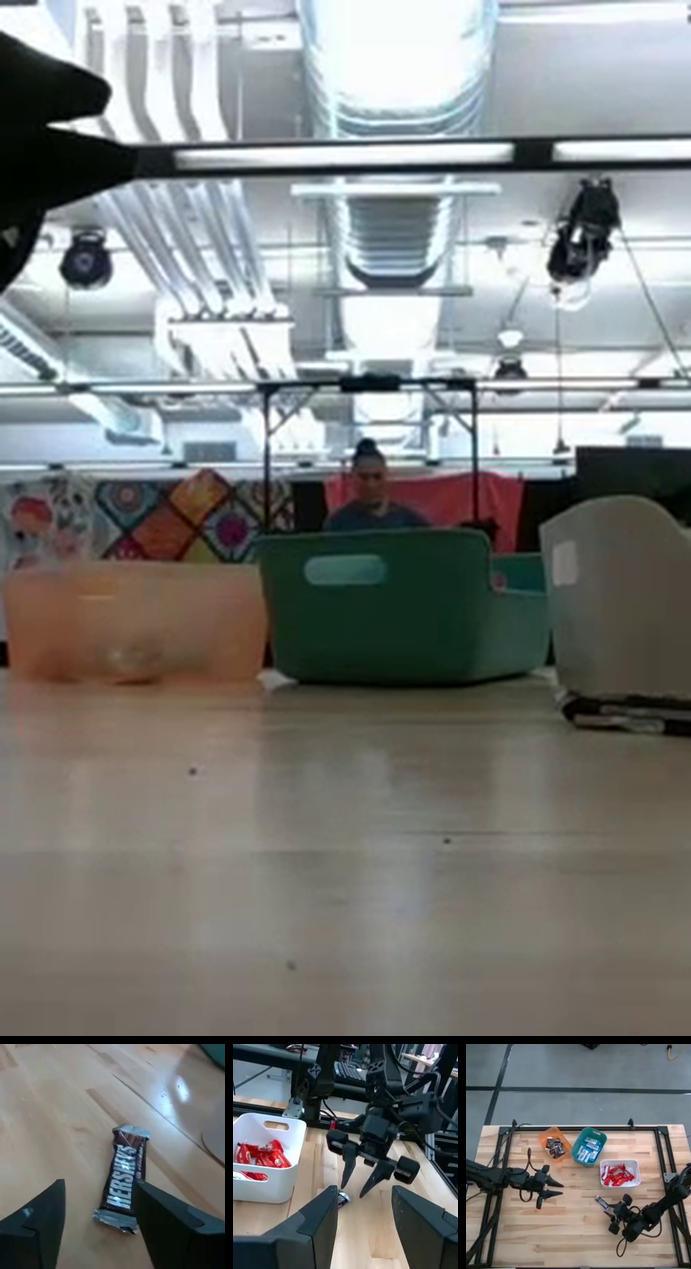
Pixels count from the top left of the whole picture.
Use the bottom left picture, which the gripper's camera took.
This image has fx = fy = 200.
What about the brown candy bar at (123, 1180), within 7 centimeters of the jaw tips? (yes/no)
yes
